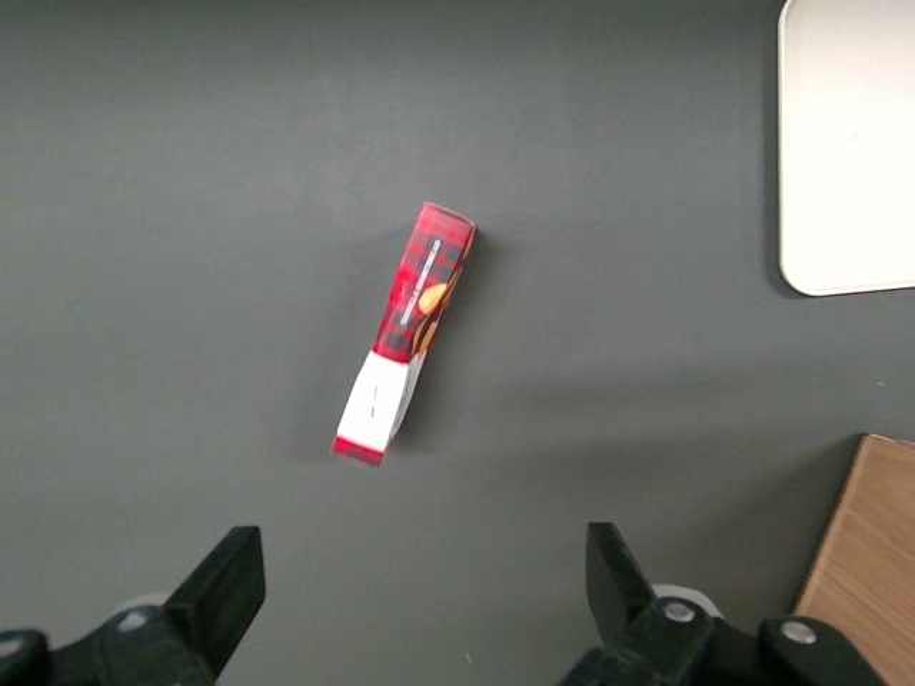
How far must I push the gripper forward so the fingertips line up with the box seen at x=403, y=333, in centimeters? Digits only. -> 25.9
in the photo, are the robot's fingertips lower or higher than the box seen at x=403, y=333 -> lower
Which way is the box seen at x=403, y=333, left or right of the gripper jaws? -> left
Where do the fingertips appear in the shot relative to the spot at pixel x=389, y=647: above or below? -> above
